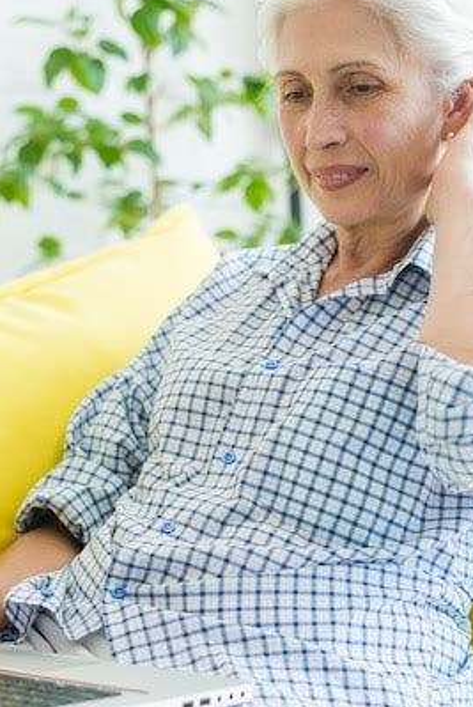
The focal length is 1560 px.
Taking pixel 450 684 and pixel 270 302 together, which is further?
pixel 270 302

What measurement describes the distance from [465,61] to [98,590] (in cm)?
64

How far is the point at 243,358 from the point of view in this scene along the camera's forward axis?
1.61 meters

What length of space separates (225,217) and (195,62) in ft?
1.10

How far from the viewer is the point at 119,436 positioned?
167 cm

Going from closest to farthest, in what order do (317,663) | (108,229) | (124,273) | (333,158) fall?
(317,663), (333,158), (124,273), (108,229)

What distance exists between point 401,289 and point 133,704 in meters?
0.56

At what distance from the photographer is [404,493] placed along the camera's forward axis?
1.43 m

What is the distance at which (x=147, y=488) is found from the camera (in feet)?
5.19

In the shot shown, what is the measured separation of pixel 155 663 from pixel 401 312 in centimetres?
42

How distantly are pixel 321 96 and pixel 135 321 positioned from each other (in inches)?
15.1

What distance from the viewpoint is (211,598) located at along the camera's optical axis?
1396 millimetres

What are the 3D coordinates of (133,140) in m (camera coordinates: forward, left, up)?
(2.93, 0.19, 0.40)

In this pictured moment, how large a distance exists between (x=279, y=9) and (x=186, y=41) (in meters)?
1.30

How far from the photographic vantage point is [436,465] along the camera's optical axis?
1.35 m

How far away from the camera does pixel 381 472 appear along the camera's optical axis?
143 centimetres

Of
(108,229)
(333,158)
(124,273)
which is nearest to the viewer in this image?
(333,158)

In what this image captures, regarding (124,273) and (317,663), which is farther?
(124,273)

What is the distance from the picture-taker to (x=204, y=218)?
3398mm

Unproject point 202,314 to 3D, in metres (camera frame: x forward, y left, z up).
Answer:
(1.74, 0.04, 0.04)

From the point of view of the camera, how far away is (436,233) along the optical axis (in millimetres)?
1451

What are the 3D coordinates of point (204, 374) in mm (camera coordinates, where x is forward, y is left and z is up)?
(1604, 33, -22)

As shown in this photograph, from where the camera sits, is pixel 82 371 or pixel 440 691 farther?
pixel 82 371
